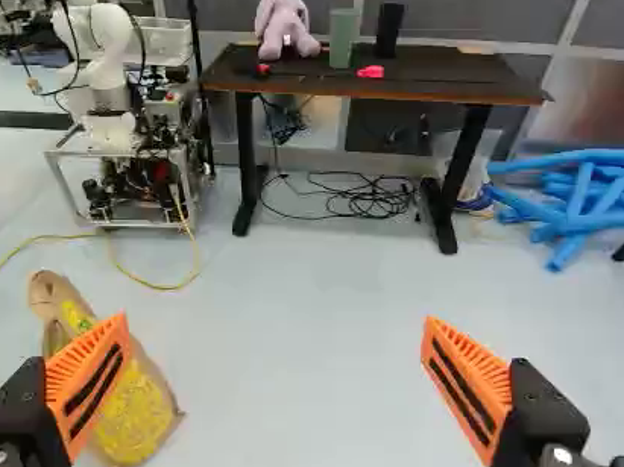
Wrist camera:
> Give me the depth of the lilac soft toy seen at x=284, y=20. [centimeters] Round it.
130 centimeters
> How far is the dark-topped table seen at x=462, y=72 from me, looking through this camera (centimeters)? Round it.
131 centimeters
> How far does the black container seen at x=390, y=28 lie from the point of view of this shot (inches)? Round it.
54 inches
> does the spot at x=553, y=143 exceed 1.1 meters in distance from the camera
yes
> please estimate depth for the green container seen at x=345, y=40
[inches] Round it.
49 inches
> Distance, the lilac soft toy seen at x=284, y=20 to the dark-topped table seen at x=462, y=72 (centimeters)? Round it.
64 centimeters
